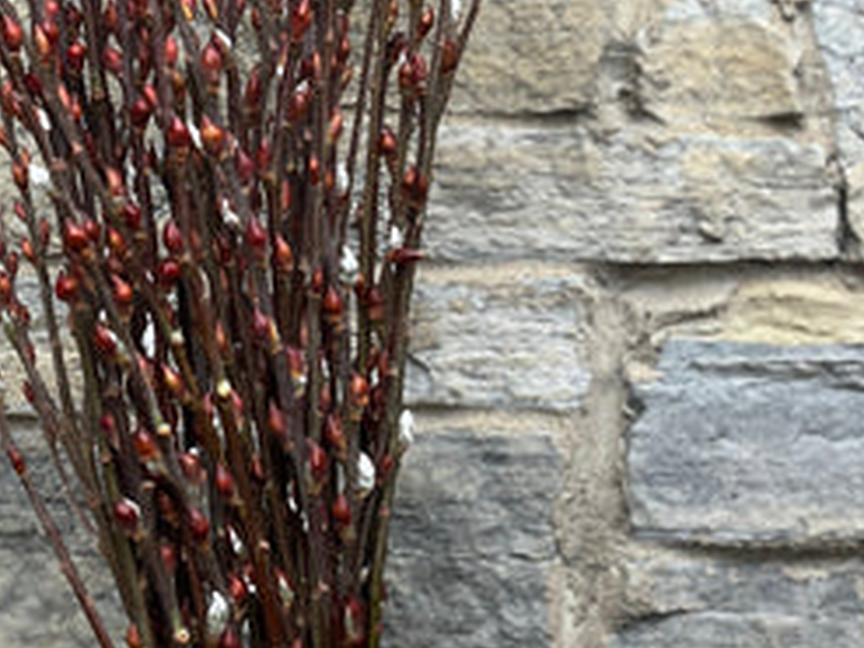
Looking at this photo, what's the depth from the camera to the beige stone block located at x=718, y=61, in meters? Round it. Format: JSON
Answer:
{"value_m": 1.42}
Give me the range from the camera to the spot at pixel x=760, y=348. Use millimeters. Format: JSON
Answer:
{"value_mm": 1422}
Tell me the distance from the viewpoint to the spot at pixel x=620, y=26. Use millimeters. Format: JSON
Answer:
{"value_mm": 1427}
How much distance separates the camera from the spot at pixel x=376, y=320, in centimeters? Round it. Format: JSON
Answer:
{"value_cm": 125}
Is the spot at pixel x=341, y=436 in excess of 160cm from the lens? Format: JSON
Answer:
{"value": false}
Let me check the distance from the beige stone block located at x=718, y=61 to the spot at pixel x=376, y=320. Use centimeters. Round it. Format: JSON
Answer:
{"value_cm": 28}
